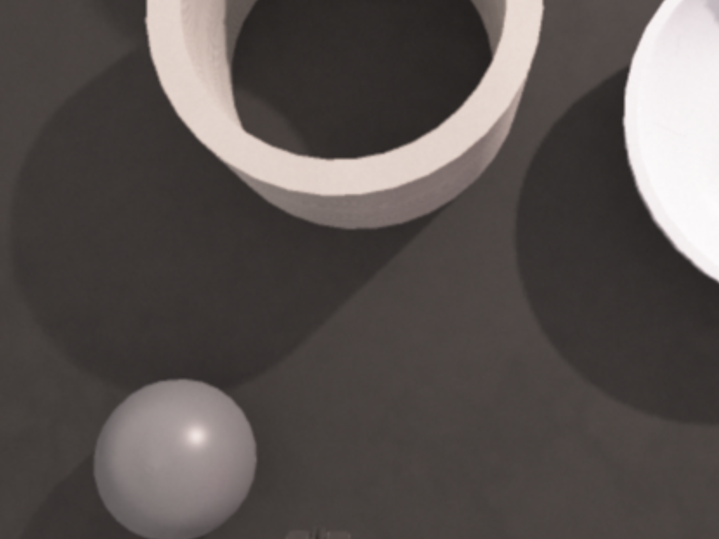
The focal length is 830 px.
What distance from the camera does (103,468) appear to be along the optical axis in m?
0.198

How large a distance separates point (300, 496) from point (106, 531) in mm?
55

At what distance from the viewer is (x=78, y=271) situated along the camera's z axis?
0.788 ft

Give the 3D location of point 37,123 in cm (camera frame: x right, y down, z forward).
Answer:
(-9.5, -4.3, 24.6)

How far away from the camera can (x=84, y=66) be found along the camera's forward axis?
247 millimetres

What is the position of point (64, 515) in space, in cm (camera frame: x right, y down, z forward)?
(-8.2, 6.8, 23.3)

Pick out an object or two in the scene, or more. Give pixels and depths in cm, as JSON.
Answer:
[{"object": "ball", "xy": [175, 460], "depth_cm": 19.2}]

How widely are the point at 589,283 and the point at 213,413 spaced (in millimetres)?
106

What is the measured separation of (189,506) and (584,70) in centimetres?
15.7

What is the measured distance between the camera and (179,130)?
0.242 meters

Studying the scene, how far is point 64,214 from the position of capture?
24.2 centimetres

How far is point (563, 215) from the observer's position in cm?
22.9

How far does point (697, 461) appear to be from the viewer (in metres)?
0.219

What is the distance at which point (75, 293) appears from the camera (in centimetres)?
24.0
